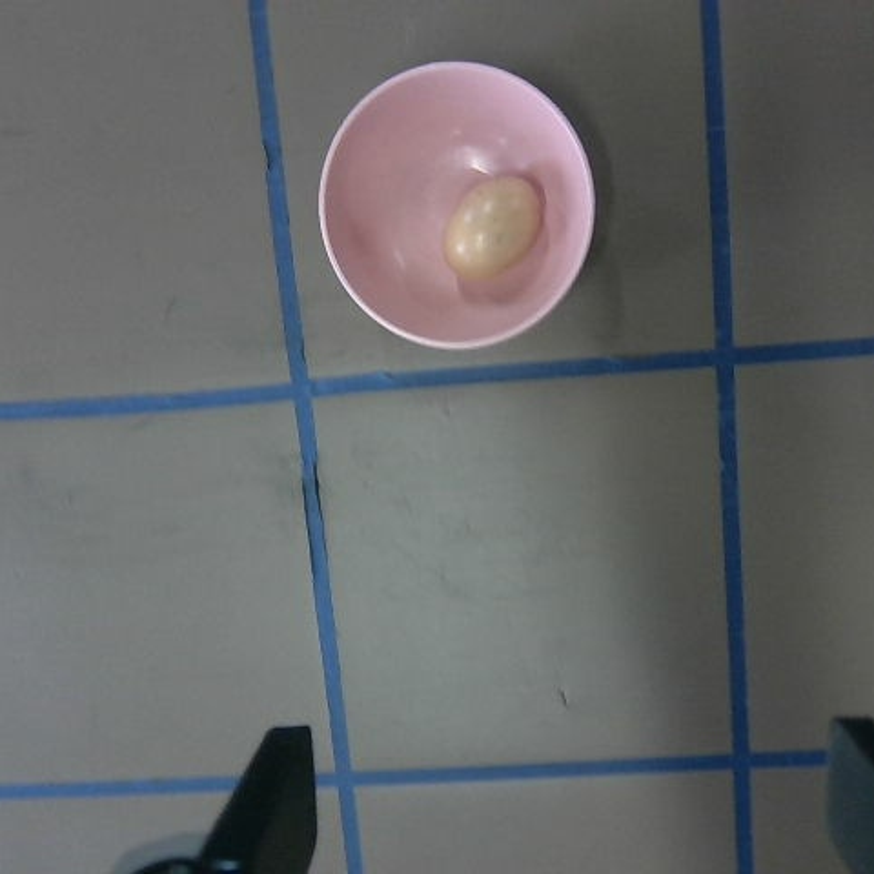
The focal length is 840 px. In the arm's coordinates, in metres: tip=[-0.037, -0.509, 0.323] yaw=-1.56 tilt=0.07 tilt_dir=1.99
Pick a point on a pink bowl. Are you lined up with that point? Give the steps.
Pink bowl: at (450, 126)
Spot straight below the gripper: (555, 465)
Error right in the image ≈ -0.053 m
Error up in the image ≈ 0.182 m
Image right, in the arm's axes = (cos(yaw), sin(yaw)) = (cos(-1.56), sin(-1.56)) = (0.011, -1.000)
Image up, in the arm's axes = (-sin(yaw), cos(yaw)) = (1.000, 0.011)
Move = error right × image right + error up × image up = -0.053 × (0.011, -1.000) + 0.182 × (1.000, 0.011) = (0.181, 0.055) m
New position = tip + move = (-0.037, -0.509) + (0.181, 0.055) = (0.144, -0.454) m
Distance to move = √(0.181² + 0.055²) = 0.189 m
Lined up (within 0.02 m)? 0.189 ≥ 0.02, so no
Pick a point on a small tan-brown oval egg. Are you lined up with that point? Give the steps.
Small tan-brown oval egg: at (490, 232)
Spot straight below the gripper: (555, 465)
Error right in the image ≈ -0.033 m
Error up in the image ≈ 0.125 m
Image right, in the arm's axes = (cos(yaw), sin(yaw)) = (cos(-1.56), sin(-1.56)) = (0.011, -1.000)
Image up, in the arm's axes = (-sin(yaw), cos(yaw)) = (1.000, 0.011)
Move = error right × image right + error up × image up = -0.033 × (0.011, -1.000) + 0.125 × (1.000, 0.011) = (0.125, 0.034) m
New position = tip + move = (-0.037, -0.509) + (0.125, 0.034) = (0.088, -0.475) m
Distance to move = √(0.125² + 0.034²) = 0.130 m
Lined up (within 0.02 m)? 0.130 ≥ 0.02, so no
